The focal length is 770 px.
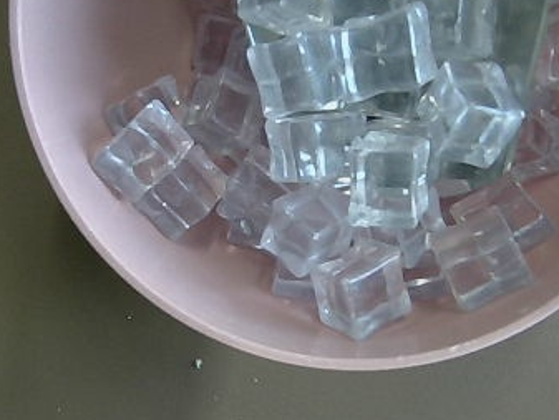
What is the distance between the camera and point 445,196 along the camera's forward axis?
0.849ft

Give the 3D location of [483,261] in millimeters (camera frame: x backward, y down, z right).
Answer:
(-243, 16, 64)

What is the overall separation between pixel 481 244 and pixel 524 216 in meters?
0.020

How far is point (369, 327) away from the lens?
242 mm

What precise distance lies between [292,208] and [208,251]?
0.156ft

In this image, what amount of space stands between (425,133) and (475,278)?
1.92 inches

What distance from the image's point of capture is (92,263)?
0.327 meters

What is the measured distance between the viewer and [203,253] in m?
0.276

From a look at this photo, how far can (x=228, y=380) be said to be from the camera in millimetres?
326

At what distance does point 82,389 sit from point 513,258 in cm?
19.2

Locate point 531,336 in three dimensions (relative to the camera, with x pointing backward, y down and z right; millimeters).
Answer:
(-320, 53, 105)

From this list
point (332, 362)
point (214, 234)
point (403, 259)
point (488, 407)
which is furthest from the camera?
point (488, 407)

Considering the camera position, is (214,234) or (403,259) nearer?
(403,259)

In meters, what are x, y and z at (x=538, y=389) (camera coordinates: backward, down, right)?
(-0.320, 0.075, 0.108)

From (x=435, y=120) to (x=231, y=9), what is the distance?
101 millimetres

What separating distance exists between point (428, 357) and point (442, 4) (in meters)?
0.103

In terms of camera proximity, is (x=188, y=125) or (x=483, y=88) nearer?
(x=483, y=88)

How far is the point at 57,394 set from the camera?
0.329 m

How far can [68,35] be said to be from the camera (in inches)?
9.98

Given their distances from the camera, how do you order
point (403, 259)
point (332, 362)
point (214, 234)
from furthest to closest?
point (214, 234) > point (403, 259) > point (332, 362)

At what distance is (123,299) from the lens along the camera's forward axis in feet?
1.072

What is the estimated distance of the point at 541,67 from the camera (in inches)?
10.38
